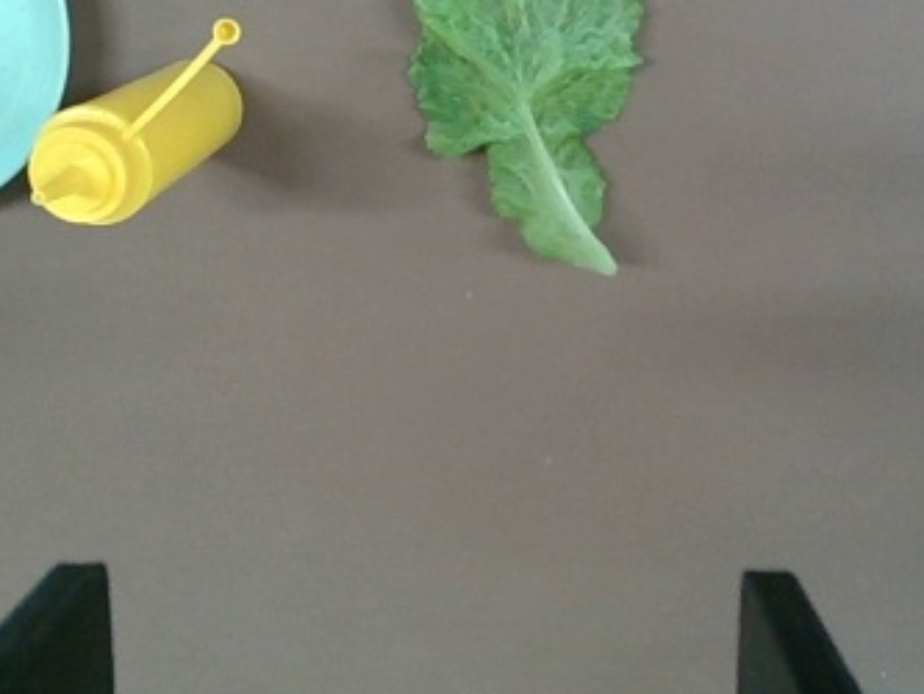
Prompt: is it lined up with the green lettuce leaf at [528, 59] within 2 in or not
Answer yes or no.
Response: no

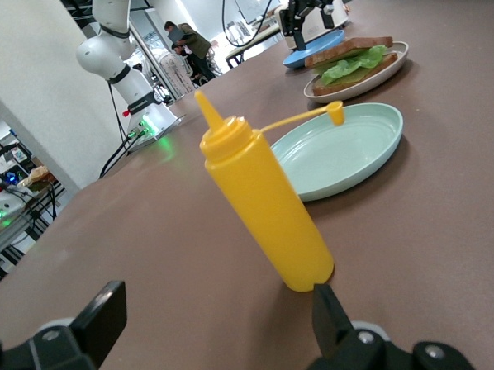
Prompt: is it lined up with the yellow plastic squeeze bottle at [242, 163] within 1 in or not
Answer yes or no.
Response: no

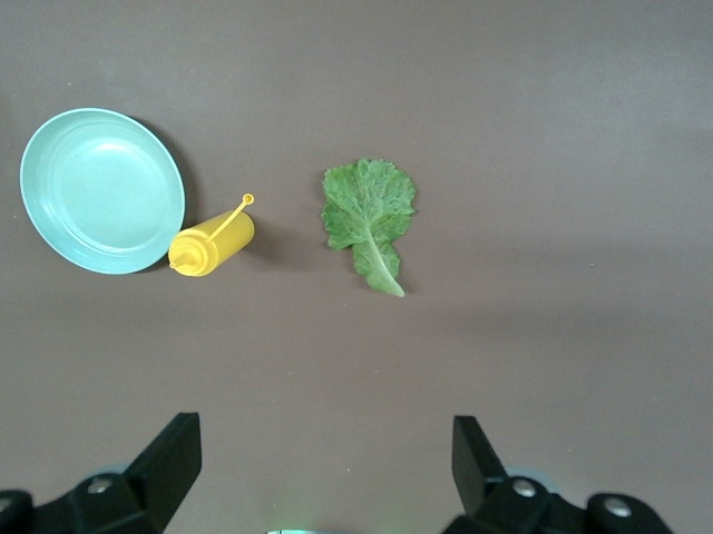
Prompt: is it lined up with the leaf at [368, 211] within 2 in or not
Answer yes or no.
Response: no

